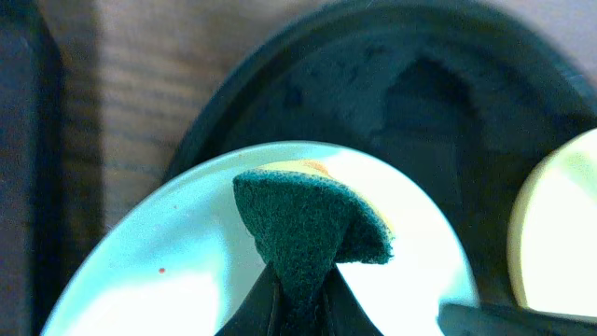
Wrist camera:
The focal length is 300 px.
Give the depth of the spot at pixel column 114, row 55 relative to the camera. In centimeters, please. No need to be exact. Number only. 15
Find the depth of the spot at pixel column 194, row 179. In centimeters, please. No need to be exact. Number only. 12
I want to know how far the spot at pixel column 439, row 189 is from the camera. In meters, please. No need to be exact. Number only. 0.20
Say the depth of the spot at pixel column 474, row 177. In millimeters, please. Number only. 208
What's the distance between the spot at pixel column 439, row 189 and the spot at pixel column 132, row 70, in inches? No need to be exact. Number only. 8
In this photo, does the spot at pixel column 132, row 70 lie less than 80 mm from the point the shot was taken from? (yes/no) No.
